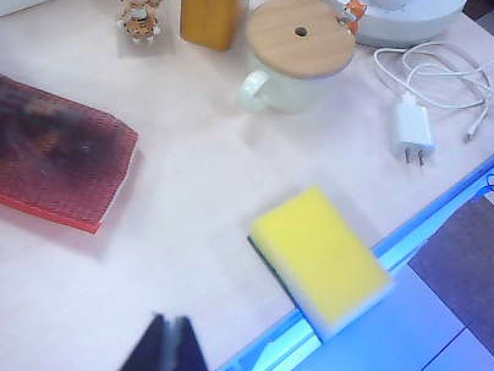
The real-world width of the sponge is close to 7.3 cm.
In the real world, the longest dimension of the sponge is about 10.2 cm.
